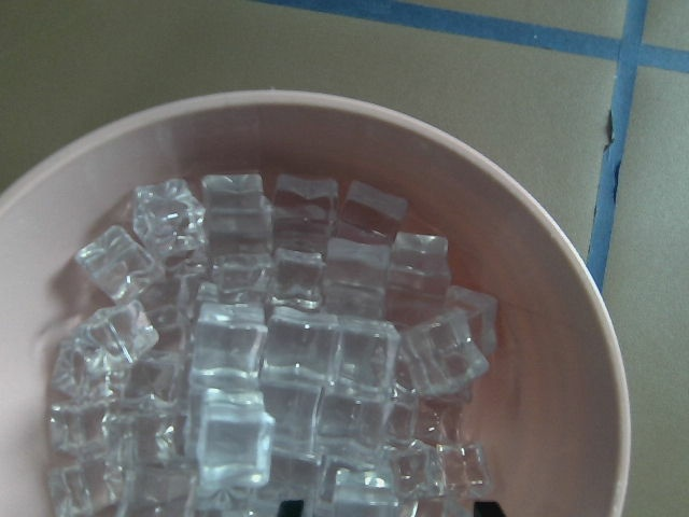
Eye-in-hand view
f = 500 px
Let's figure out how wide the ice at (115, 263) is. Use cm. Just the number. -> 2.2
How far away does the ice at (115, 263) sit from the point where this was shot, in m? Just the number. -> 0.169
